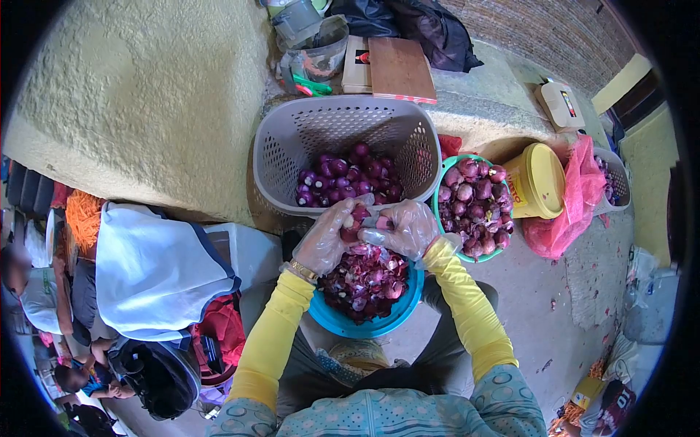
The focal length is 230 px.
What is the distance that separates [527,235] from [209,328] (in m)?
1.267

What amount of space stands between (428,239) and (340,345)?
1.972ft

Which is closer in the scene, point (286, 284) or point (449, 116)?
point (286, 284)

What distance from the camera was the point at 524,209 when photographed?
67.2 centimetres

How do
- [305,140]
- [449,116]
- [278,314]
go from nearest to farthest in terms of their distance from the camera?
[278,314] → [449,116] → [305,140]

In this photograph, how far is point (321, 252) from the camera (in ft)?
1.138

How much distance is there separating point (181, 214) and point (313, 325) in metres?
0.634

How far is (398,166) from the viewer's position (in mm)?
797

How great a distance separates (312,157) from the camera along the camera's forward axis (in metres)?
0.828

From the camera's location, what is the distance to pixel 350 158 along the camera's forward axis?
80.0cm

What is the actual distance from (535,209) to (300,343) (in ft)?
2.753

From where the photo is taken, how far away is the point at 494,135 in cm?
64.4

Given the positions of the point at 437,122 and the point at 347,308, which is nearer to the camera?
the point at 437,122

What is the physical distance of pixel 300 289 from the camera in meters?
0.342

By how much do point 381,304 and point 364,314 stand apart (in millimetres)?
66

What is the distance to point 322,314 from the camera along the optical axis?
0.691 metres

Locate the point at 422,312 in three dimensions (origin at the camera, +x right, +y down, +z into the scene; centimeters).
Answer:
(33.0, 37.9, 82.0)

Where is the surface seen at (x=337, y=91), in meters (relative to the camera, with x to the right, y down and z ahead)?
(-0.013, -0.385, 0.604)

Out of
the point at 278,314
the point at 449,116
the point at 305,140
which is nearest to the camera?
the point at 278,314

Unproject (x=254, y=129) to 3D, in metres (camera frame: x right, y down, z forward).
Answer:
(-0.248, -0.257, 0.572)

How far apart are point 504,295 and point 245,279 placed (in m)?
1.059

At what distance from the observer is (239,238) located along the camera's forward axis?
51.0 centimetres
